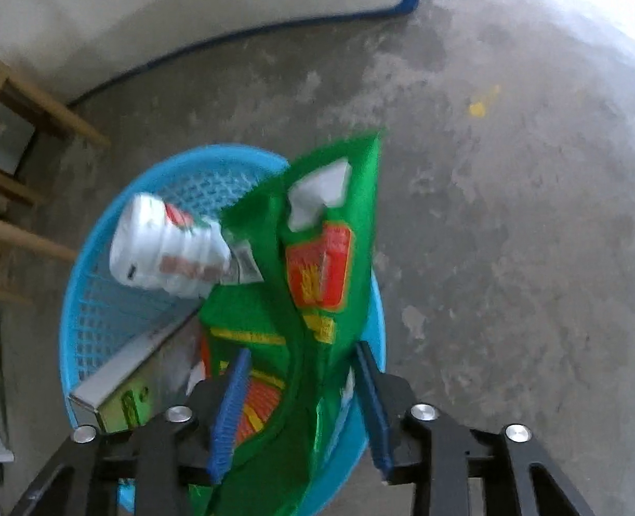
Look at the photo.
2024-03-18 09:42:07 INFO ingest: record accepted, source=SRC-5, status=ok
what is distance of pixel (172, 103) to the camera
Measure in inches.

24.4 inches

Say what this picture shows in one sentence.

A gripper with two dark jaws is held over a blue plastic basket containing a shiny green packet, a white bottle-like container and a box.

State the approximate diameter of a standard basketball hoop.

About 46 cm (18 inches)

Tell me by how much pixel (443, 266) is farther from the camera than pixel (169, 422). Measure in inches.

11.0 inches

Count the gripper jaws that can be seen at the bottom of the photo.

Two jaws

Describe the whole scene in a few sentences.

A blue plastic basket sits on a worn grey concrete floor, holding a shiny green packet, a crinkled white container and a box. Wooden legs are visible at the left edge, and a pale surface with a blue edge runs along the top left. The black jaws of a gripper with blue pads reach in from the bottom.

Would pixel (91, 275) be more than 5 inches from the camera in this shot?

Yes

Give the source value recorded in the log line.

The source recorded in the log line is SRC-5.

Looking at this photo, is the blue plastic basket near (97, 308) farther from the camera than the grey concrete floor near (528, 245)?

No

